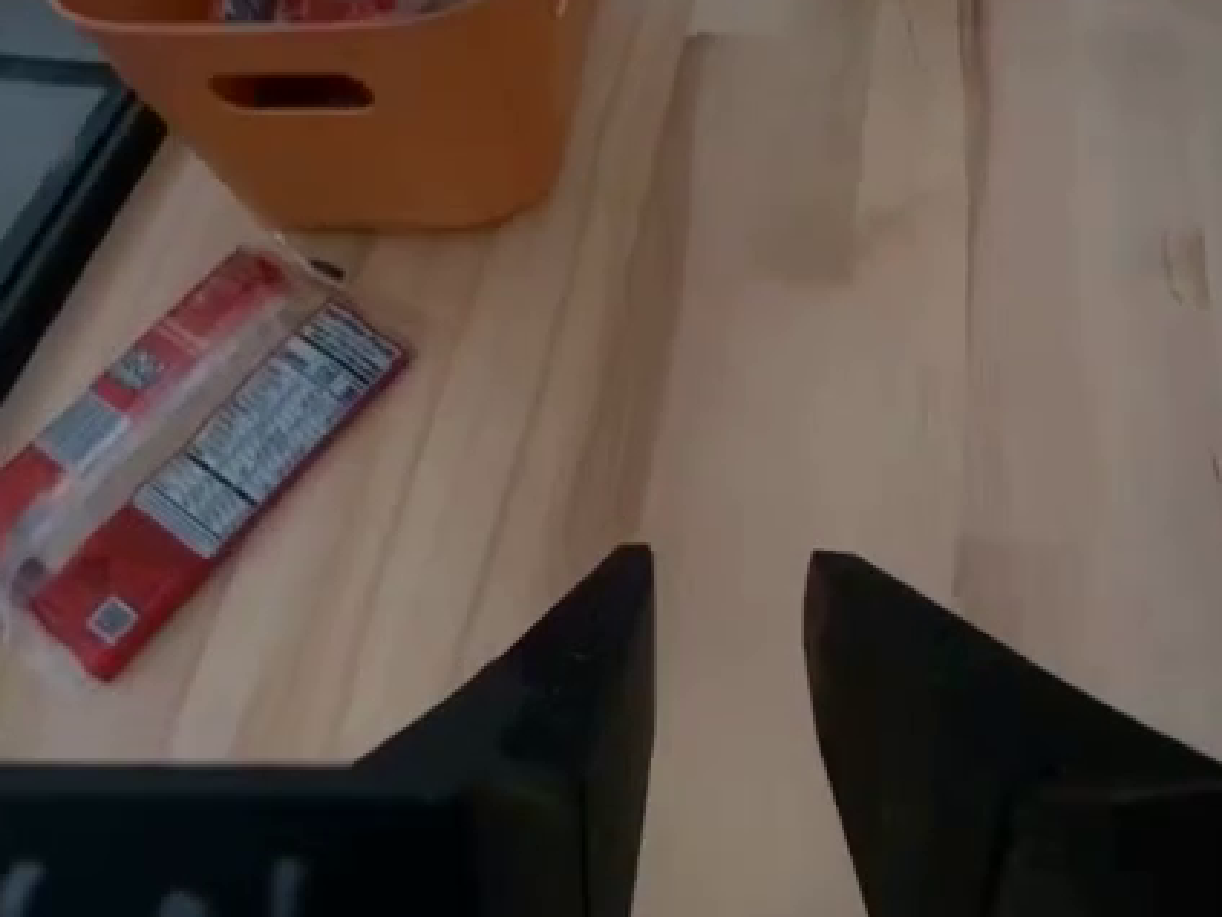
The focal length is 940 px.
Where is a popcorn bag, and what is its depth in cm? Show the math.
Location: (90, 537)
Opposite edges: (5, 624), (328, 282)
Size in the image = √((328 - 5)² + (624 - 282)²) = 470 px
Real size ≈ 17.1 cm
Distance = focal length · real size / size in the image = 940 · 17.1 / 470 = 34.2 cm
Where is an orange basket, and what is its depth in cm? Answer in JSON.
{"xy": [384, 122], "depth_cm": 34.4}
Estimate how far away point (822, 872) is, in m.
0.272
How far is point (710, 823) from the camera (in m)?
0.279
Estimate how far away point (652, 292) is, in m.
0.387
